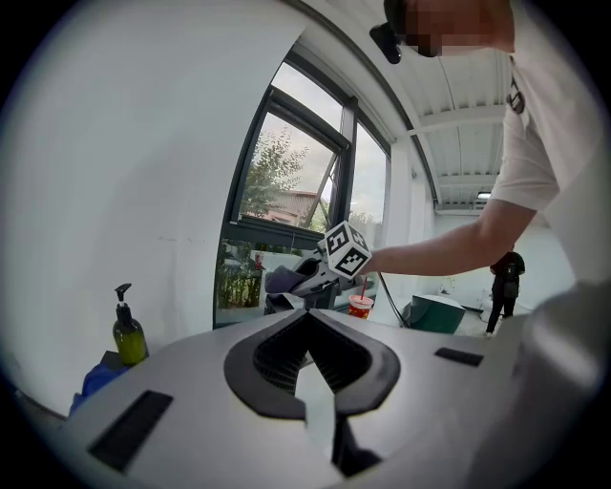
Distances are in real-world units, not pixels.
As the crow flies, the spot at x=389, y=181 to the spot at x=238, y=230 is 2.067 meters.
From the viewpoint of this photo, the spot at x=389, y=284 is 1.436 meters away.
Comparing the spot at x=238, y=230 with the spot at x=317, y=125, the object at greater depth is the spot at x=317, y=125.
